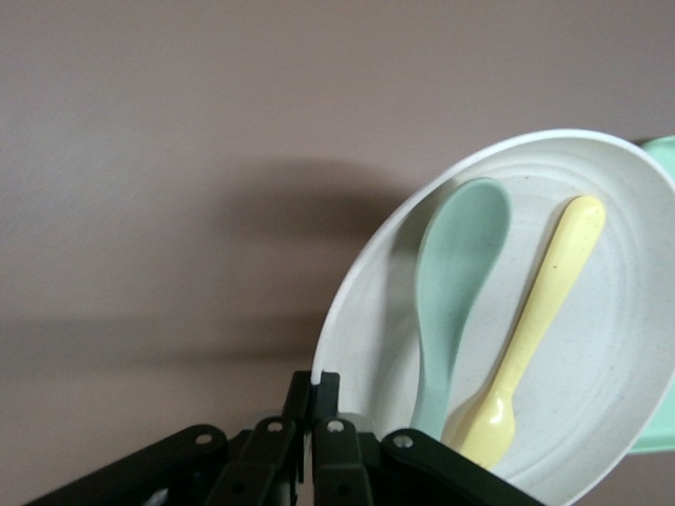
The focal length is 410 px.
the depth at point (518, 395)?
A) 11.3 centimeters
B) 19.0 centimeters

B) 19.0 centimeters

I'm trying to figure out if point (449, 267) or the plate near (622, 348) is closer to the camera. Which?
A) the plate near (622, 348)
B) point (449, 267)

B) point (449, 267)

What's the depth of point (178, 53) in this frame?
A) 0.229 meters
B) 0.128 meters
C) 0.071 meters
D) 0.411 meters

A) 0.229 meters

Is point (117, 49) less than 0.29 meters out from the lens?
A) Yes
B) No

A) Yes

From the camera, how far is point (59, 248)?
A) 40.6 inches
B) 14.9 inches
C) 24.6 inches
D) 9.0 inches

D) 9.0 inches

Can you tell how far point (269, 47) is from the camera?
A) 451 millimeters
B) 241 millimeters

B) 241 millimeters

